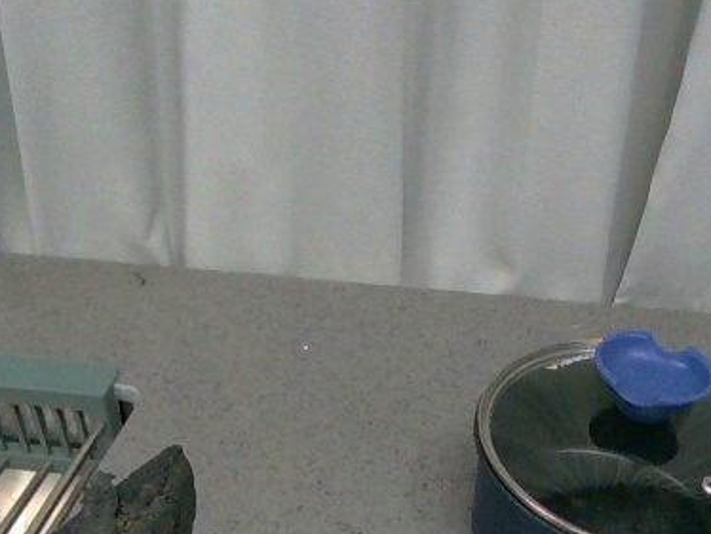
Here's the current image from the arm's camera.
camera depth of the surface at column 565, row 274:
680 millimeters.
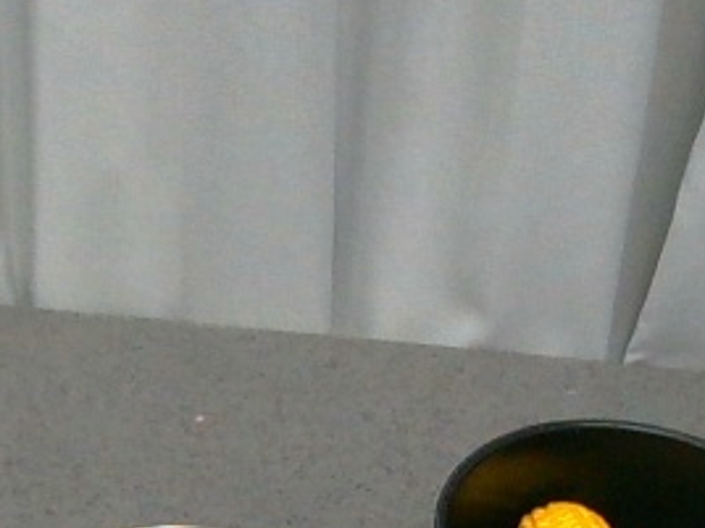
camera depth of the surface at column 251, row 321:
719 millimeters.
